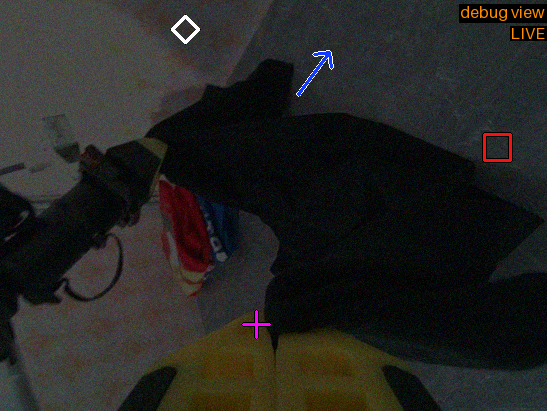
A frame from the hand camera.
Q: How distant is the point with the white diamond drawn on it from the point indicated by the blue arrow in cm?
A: 26.7 cm.
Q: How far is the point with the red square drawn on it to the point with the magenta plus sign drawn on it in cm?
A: 30.5 cm.
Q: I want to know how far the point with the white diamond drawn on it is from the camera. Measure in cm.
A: 55.8 cm.
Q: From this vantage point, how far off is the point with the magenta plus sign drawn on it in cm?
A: 8.2 cm.
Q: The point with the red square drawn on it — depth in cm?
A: 29.6 cm.
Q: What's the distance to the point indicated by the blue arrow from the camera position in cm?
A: 44.6 cm.
